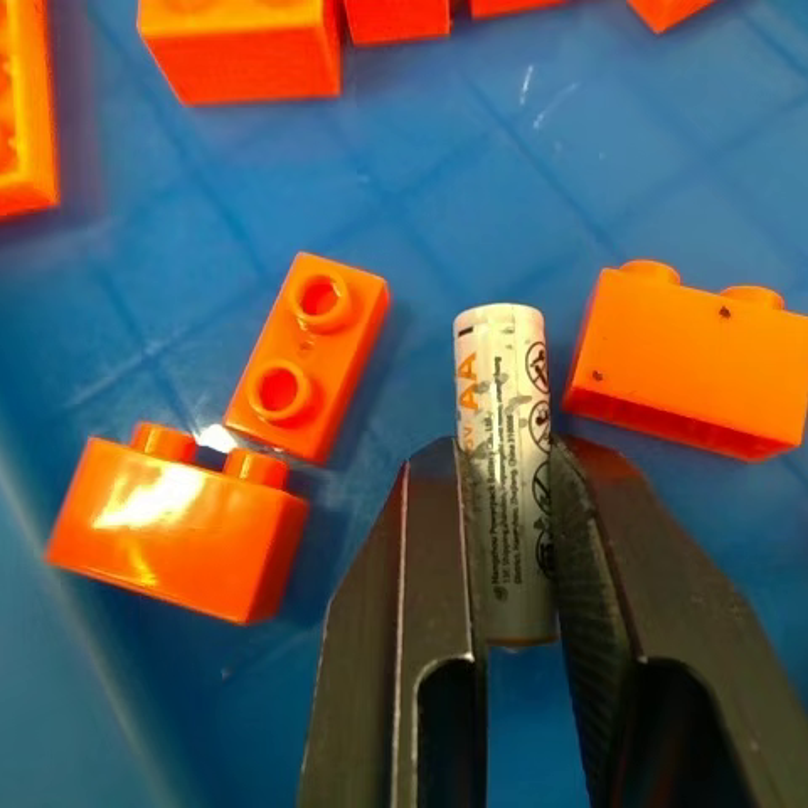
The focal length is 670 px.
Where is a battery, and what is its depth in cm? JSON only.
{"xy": [504, 472], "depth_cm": 9.1}
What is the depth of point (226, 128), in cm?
12.8
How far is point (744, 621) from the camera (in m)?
0.062
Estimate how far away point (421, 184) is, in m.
0.124
